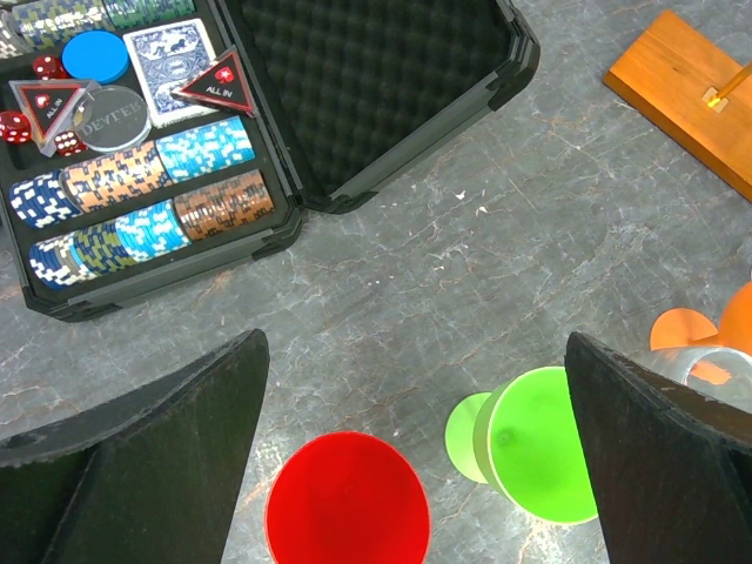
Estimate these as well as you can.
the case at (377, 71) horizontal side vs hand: left
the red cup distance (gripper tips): 164 millimeters
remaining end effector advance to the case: 300 millimeters
